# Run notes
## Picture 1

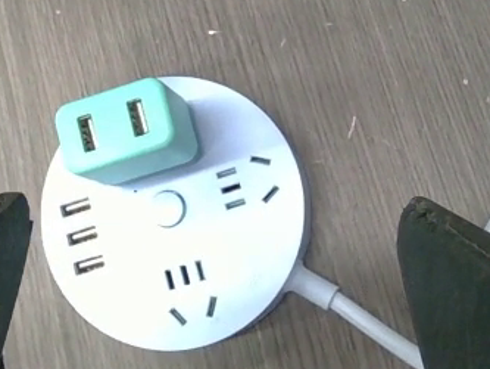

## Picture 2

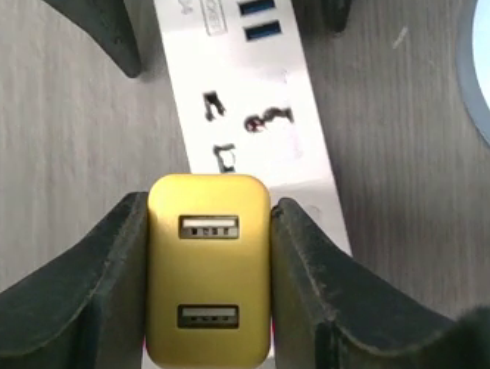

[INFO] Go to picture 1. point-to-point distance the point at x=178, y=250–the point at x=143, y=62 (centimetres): 9.4
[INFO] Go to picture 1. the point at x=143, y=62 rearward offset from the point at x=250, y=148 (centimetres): 4.2
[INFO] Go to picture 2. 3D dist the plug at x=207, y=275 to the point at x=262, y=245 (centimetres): 1.2
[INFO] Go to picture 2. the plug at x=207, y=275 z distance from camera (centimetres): 13.0
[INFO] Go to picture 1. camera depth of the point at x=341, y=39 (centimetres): 27.8
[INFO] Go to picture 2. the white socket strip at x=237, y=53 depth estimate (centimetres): 22.4
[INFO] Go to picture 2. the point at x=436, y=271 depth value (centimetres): 25.1
